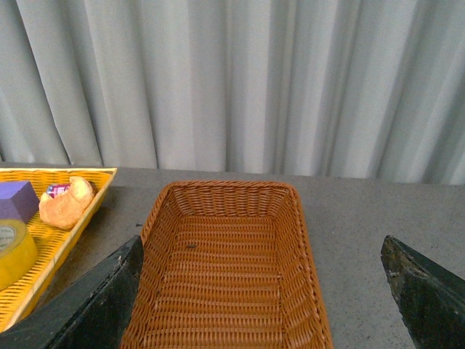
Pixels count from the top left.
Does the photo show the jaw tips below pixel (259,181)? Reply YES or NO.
YES.
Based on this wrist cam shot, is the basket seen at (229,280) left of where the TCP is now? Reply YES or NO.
YES.
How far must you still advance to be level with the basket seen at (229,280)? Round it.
21 centimetres.
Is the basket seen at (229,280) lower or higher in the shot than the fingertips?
Lower.
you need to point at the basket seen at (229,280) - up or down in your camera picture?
Down.
